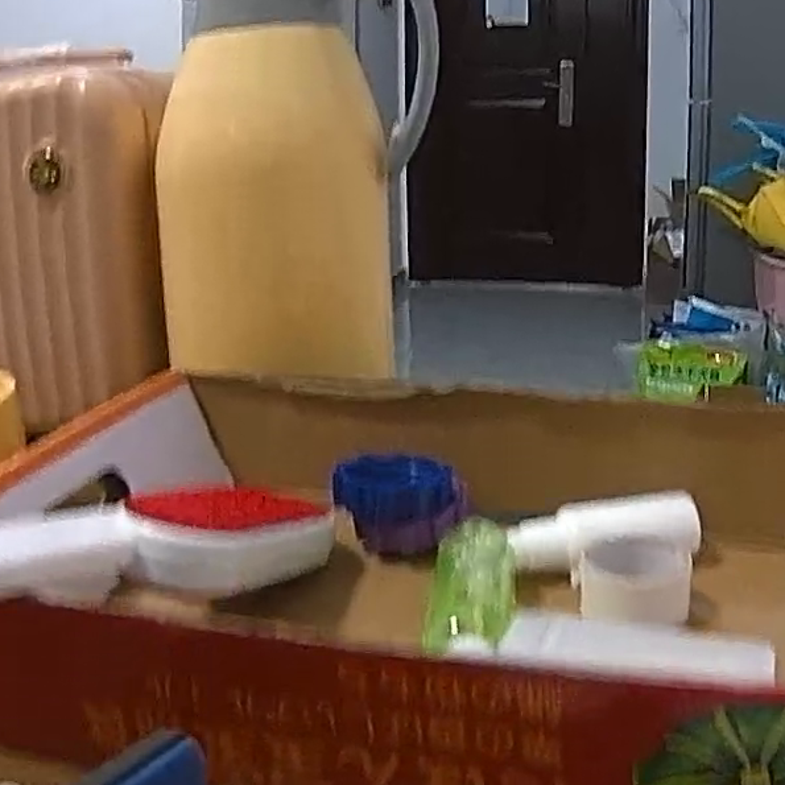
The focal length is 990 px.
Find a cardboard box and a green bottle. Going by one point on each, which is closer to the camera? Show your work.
Cardboard box: at (308, 686), depth ≈ 25.1 cm
Green bottle: at (475, 573), depth ≈ 36.1 cm
Comparison: 25.1 < 36.1
Closer: cardboard box
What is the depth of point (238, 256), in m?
0.51
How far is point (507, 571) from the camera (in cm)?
37.2
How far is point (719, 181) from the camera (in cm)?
274.3
